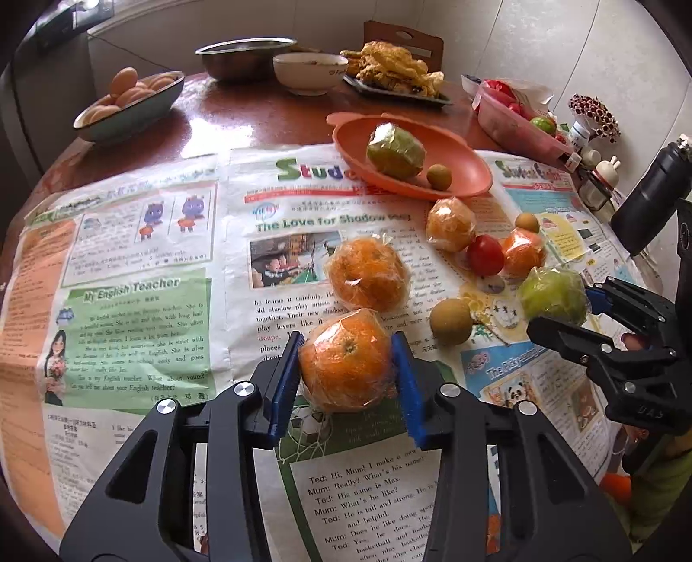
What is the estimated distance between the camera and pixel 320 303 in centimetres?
14.7

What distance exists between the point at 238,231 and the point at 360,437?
0.14 m

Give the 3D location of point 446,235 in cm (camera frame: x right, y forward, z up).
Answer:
(6.7, 16.6, 2.7)

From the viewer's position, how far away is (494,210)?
233 millimetres

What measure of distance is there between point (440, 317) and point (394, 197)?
114 mm

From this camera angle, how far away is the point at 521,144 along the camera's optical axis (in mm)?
316

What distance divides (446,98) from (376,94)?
6.12 inches

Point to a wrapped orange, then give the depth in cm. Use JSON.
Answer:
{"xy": [346, 359], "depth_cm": 9.2}

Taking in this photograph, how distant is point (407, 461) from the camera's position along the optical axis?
0.349ft

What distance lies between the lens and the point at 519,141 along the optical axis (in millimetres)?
316

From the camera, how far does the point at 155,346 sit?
115 millimetres

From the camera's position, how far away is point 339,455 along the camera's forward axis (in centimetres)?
10.5

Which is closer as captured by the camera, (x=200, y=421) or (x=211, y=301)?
(x=200, y=421)

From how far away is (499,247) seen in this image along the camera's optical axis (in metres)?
0.17

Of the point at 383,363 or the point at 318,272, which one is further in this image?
the point at 318,272

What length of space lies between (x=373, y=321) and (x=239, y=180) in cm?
15.8

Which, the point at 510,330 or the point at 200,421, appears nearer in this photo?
the point at 200,421

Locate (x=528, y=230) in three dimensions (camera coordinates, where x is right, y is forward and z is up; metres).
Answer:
(0.172, 0.206, 0.044)

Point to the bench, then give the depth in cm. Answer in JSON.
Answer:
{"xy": [260, 117], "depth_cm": 26.9}
